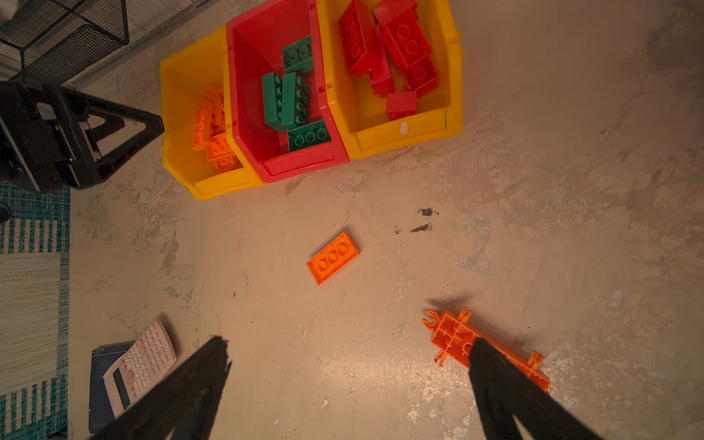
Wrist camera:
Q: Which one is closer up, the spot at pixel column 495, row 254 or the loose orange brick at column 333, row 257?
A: The spot at pixel column 495, row 254
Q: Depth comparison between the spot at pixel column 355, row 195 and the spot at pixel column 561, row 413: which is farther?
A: The spot at pixel column 355, row 195
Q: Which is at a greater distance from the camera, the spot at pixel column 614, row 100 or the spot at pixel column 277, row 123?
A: The spot at pixel column 277, row 123
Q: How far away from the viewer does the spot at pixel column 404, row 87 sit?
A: 0.291 m
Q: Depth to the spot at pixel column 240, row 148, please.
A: 0.293 m
